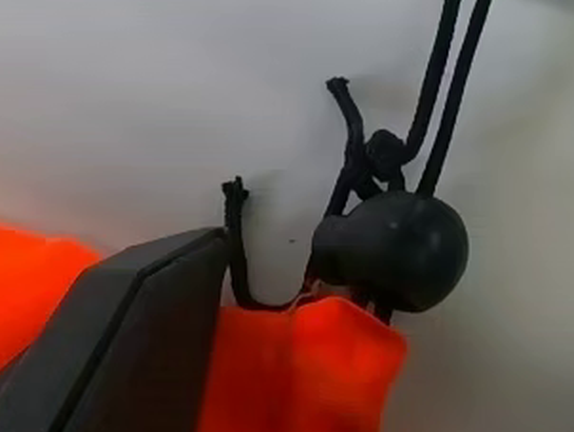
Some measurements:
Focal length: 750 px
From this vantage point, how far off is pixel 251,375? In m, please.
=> 0.097
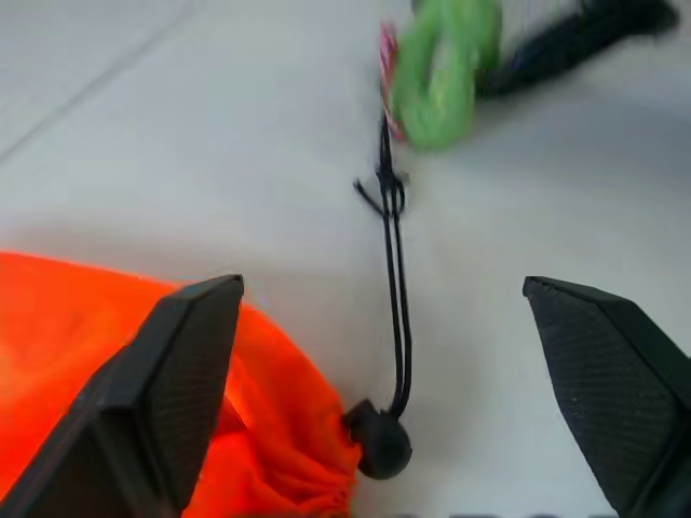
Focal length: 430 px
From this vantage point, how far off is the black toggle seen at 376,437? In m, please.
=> 0.123
